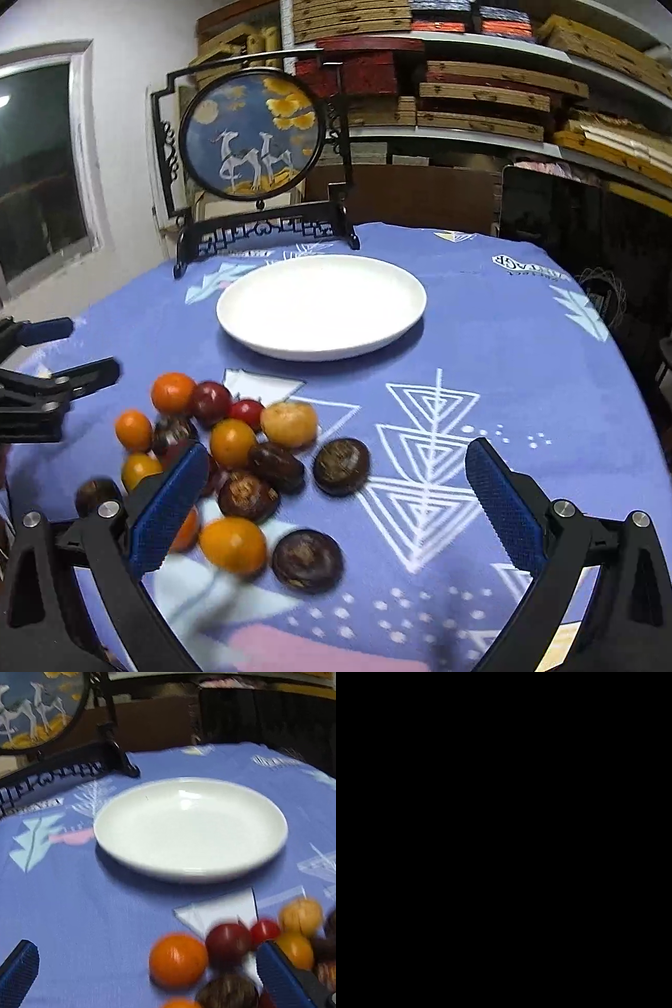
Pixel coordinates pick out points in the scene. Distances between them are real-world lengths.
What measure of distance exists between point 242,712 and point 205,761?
765 millimetres

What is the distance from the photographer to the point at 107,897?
0.28 metres

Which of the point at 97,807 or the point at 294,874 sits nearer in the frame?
the point at 294,874

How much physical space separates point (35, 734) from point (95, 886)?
0.38 meters

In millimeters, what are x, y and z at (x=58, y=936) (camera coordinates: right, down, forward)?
(-107, 94, 235)

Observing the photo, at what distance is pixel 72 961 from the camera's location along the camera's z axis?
0.689 feet

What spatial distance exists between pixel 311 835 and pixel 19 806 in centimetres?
55.3

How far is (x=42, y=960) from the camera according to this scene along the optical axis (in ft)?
0.69

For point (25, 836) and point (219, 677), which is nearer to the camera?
point (25, 836)

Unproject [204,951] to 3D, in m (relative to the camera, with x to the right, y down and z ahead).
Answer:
(0.028, 0.081, 0.184)

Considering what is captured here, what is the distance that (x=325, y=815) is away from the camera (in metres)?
0.40

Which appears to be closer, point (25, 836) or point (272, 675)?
point (25, 836)

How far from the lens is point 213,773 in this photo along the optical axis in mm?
573

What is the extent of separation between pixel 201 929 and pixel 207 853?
113 millimetres

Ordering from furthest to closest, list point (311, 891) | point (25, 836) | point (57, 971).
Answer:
point (25, 836), point (311, 891), point (57, 971)

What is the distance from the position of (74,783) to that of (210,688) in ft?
3.03

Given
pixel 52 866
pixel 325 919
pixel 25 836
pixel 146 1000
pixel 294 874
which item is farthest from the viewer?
pixel 25 836

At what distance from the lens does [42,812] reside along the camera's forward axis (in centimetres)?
48.8

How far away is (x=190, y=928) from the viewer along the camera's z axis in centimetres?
23.9

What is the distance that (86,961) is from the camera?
210mm

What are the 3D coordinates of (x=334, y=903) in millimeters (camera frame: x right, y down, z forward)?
(182, 63, 245)

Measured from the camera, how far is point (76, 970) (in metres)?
0.20

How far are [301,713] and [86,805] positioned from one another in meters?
1.33
